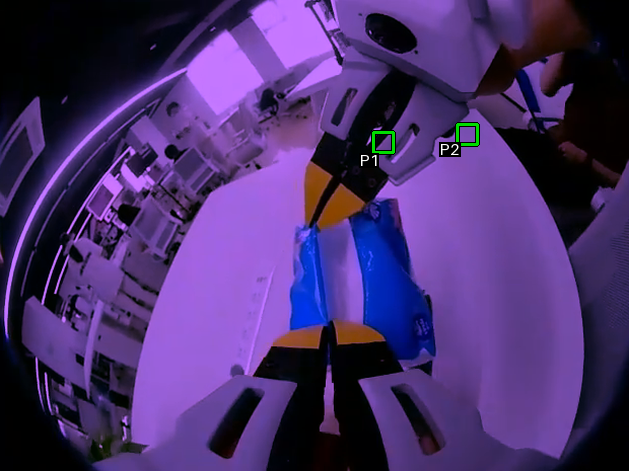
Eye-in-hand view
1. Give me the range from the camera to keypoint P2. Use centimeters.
39.3
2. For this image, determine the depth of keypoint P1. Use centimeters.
10.7
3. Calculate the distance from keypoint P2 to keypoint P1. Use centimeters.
49.2
